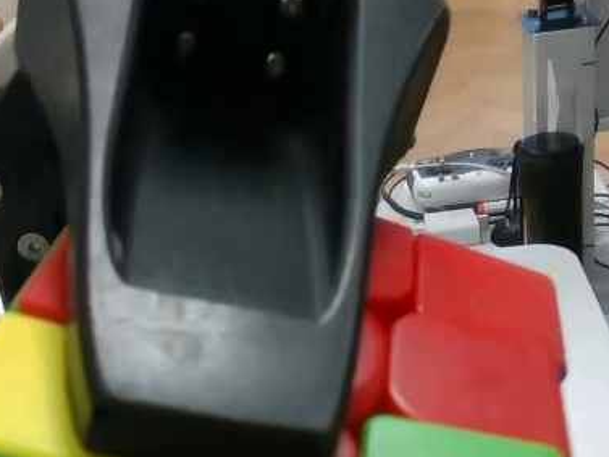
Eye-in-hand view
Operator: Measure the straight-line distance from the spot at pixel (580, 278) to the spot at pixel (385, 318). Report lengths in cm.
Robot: Around 66.4cm
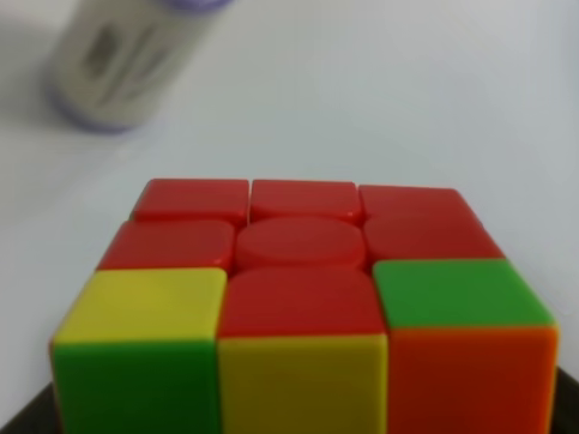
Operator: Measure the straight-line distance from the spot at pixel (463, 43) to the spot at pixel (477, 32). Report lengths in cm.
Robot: Around 2.5cm
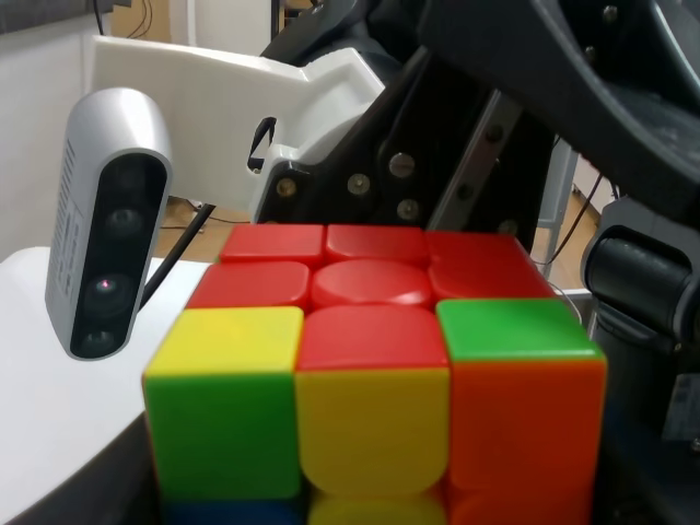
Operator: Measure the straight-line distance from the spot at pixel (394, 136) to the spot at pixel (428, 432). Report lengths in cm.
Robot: Around 7.3cm
